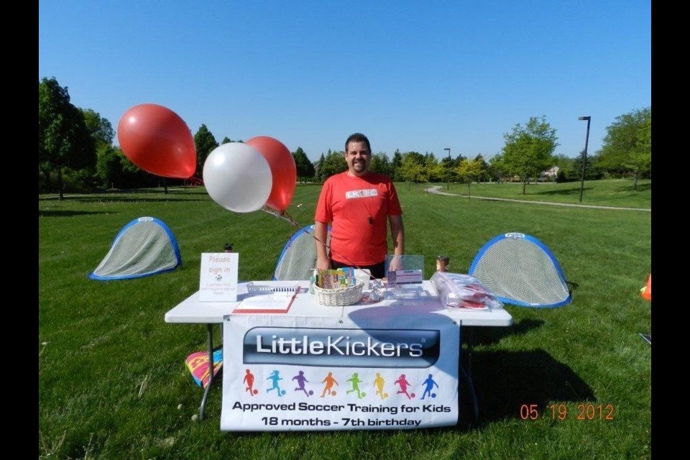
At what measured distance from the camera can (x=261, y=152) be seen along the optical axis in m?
2.59

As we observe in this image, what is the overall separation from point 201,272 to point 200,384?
3.40 ft

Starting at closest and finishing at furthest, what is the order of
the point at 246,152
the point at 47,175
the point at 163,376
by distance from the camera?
the point at 246,152 → the point at 163,376 → the point at 47,175

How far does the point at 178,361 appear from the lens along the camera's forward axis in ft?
11.2

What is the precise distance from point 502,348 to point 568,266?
4341 millimetres

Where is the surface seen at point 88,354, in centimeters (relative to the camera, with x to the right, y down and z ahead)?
(-257, 125, 351)

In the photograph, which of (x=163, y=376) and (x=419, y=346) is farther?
(x=163, y=376)

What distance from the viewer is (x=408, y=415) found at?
2430mm

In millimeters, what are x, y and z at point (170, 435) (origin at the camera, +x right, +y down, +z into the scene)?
(-1214, 1435, 2451)

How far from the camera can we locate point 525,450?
228 cm

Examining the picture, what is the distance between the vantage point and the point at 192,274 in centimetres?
631

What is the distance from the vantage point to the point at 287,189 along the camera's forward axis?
112 inches

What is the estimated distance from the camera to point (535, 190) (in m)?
37.9

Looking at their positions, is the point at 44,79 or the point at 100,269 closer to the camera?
the point at 100,269

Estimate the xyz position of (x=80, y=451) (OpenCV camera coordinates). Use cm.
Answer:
(-174, 146, 232)

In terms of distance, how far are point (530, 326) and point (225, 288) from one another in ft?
11.3

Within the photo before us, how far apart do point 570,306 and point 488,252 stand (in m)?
1.28

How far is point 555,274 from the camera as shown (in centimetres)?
476

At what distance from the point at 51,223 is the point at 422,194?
26634mm

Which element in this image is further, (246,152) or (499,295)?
(499,295)

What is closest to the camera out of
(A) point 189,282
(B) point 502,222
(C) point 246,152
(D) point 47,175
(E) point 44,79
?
(C) point 246,152

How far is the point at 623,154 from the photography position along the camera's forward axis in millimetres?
35688

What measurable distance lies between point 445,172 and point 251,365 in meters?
48.8
